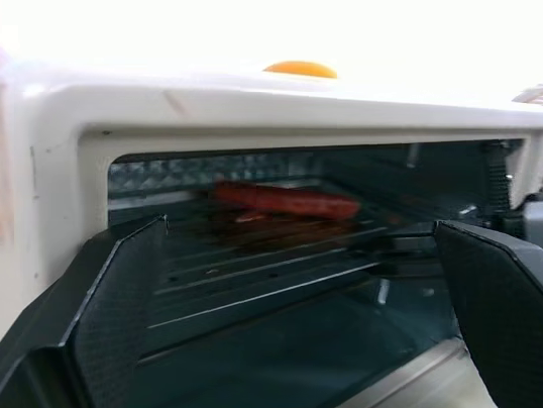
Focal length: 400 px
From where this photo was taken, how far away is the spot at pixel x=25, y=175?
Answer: 8.5 cm
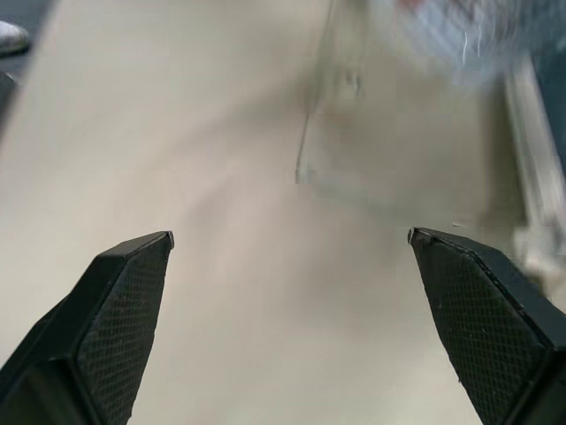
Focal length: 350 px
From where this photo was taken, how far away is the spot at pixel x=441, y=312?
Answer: 8.5 cm
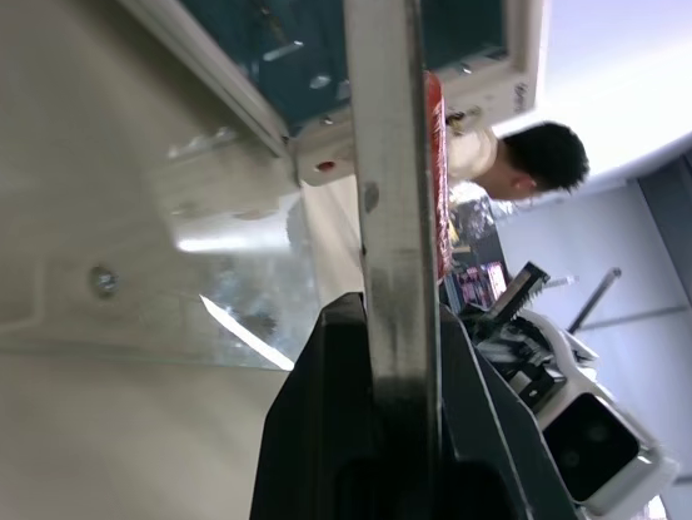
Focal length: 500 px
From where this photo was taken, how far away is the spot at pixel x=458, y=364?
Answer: 7.1 cm
